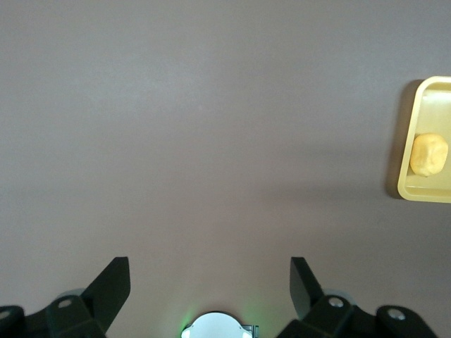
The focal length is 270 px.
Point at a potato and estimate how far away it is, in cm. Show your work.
Position in the image: (428, 154)
Edge pixels: (424, 176), (433, 133)
Size in pixels = sqrt((433 - 424)^2 + (176 - 133)^2) = 44 px
Actual size ≈ 9.2 cm
Distance = focal length * actual size / size in pixels = 270 * 9.2 / 44 = 56.5 cm
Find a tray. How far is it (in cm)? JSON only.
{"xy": [411, 134], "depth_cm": 58.2}
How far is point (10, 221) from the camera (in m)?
0.71
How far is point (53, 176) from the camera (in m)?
0.68
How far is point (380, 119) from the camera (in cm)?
58.9
